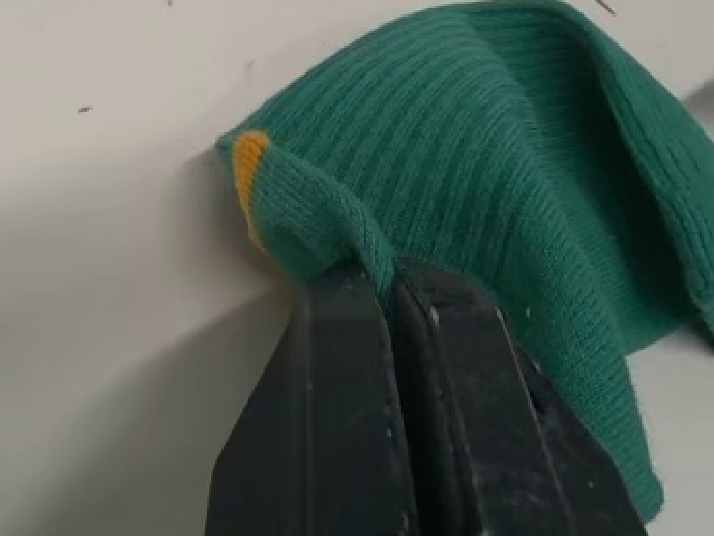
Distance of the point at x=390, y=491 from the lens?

~6.1 cm

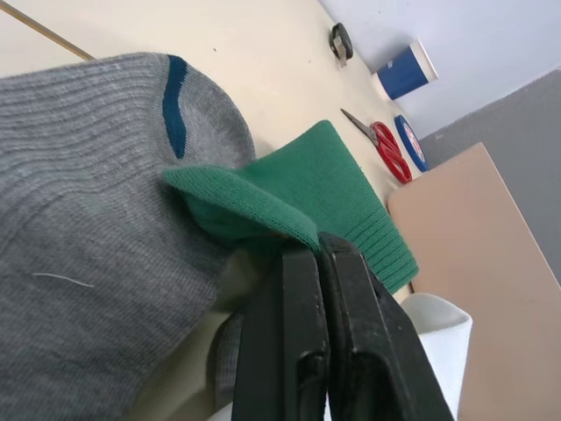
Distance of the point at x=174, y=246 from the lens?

~8.9 cm

